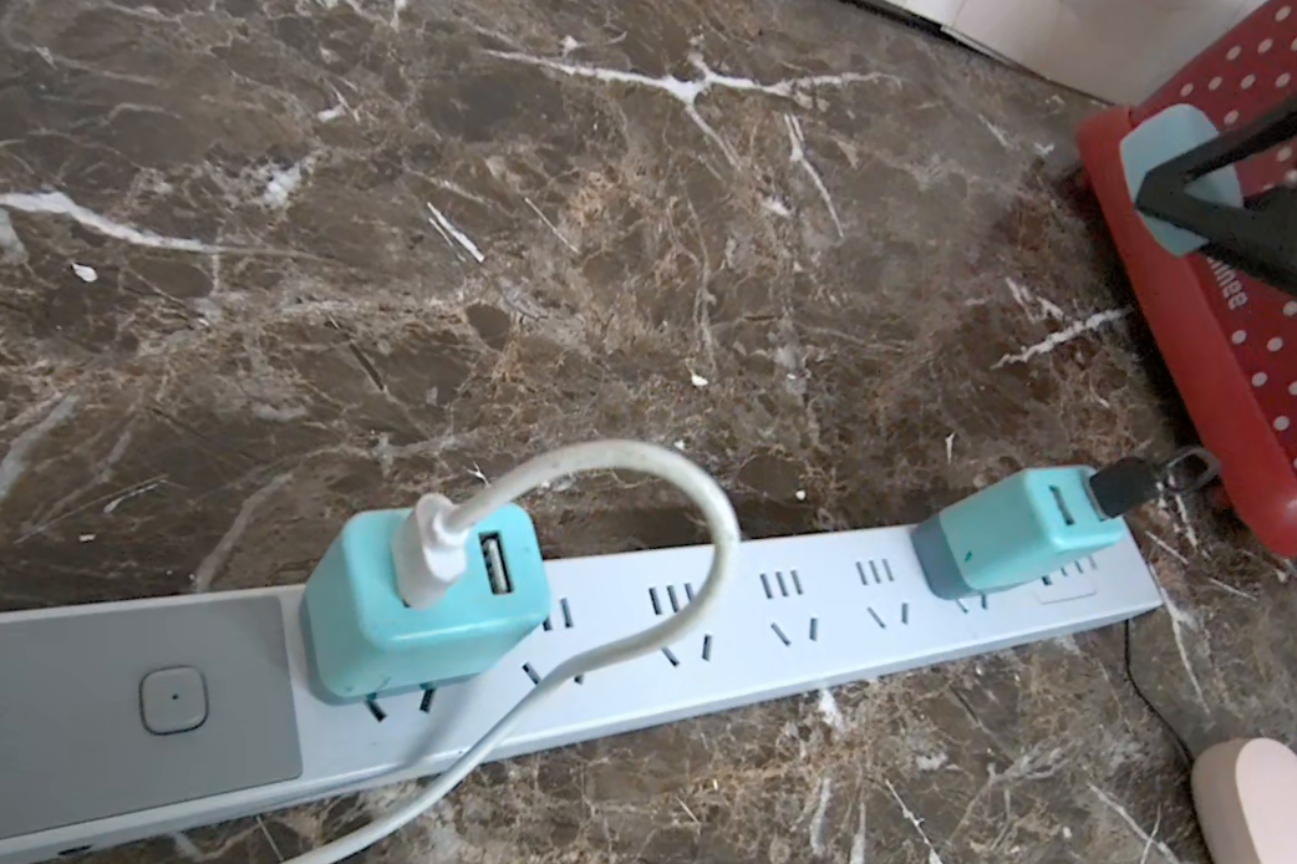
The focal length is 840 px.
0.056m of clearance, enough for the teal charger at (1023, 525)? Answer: yes
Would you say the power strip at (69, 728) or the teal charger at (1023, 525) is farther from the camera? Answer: the teal charger
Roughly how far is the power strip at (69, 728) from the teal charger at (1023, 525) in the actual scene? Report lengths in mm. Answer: 258mm
